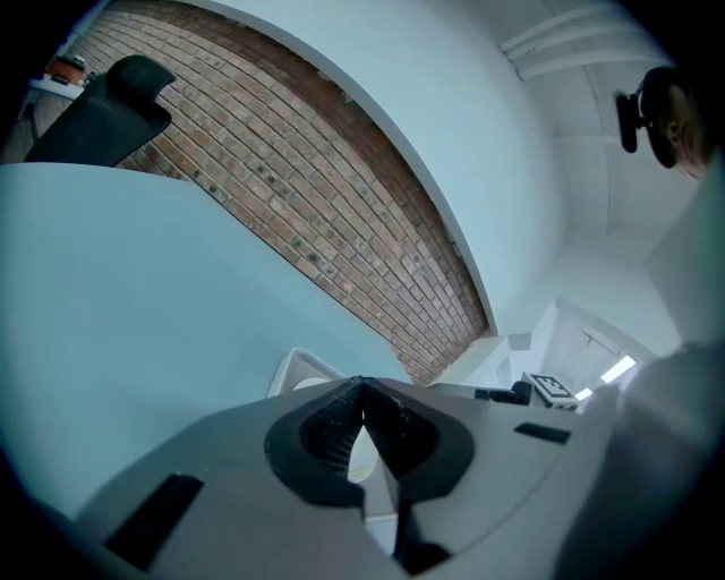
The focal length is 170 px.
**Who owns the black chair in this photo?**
I can't tell from the photo.

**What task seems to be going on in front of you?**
The gripper seems to be reaching toward a pale, tray-like item on the table, though the exact task isn't clear.

**Find the distance between the brick wall located at (341, 228) and the surface at (468, 354). (Unit: millimeters) Answer in a sentence.**
Measured in 3D, the distance from the brick wall located at (341, 228) to the surface at (468, 354) is 1625 mm.

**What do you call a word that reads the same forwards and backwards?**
A palindrome

**Where along the depth axis is the surface at (484, 270), counting from the camera, in millimeters? Answer in a sentence.**
The z-distance from the camera to the surface at (484, 270) is 949 mm.

**Tell me if the surface at (339, 293) is farther away than the brick wall located at (341, 228). (Y/N)**
Y.

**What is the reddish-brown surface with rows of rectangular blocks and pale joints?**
A brick wall

